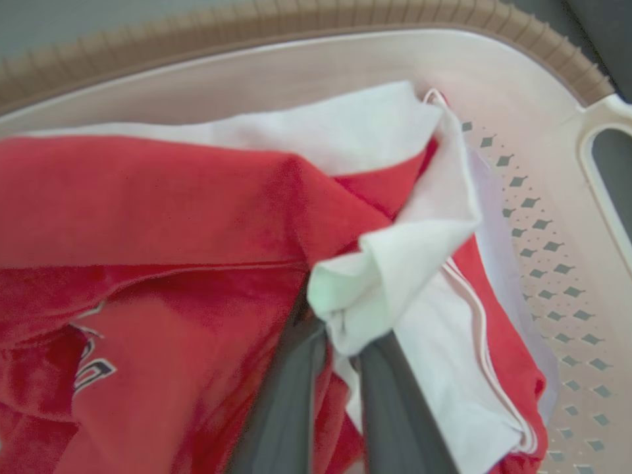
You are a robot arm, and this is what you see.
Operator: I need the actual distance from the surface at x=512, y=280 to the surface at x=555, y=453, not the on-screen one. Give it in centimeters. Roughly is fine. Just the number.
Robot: 9
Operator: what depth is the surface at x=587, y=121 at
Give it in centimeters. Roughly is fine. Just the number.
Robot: 12
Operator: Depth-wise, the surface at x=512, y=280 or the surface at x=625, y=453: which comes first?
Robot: surface at x=625, y=453
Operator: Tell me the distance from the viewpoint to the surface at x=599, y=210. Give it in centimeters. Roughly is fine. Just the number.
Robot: 13
